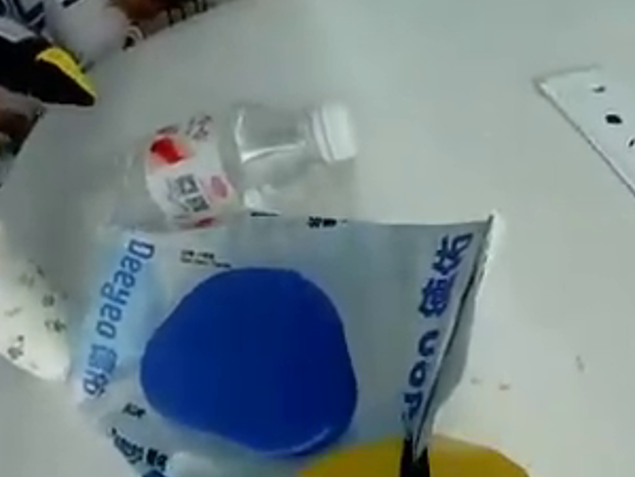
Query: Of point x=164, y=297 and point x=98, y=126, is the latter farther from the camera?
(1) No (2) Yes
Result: 2
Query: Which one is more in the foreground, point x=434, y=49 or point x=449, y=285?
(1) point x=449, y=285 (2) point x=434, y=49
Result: 1
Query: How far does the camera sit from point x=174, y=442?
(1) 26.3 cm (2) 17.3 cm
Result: 2
